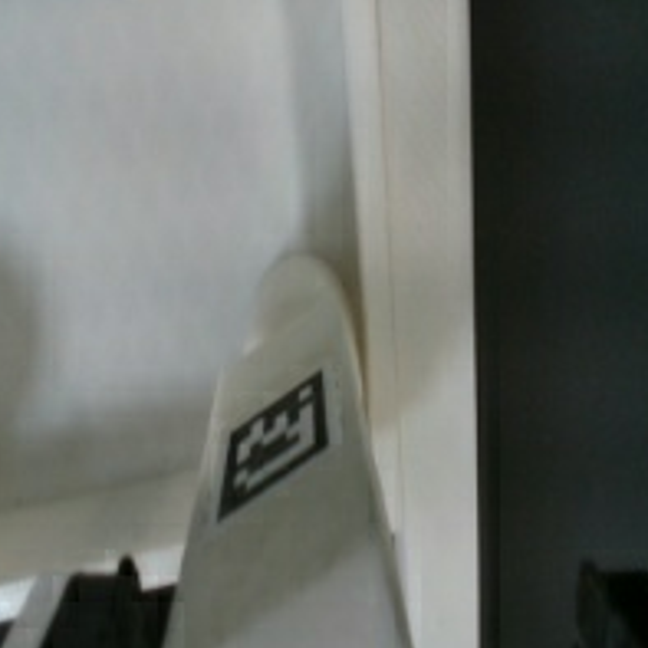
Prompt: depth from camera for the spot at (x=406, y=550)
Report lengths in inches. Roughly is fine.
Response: 6 in

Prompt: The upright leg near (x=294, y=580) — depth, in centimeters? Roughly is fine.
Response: 7 cm

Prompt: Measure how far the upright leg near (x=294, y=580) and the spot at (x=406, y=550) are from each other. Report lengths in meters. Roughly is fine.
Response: 0.08 m

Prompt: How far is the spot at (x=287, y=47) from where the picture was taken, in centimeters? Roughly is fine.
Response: 14 cm

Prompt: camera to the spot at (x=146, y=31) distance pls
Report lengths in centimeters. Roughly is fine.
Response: 14 cm

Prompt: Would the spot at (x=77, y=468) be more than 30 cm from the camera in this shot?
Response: nope

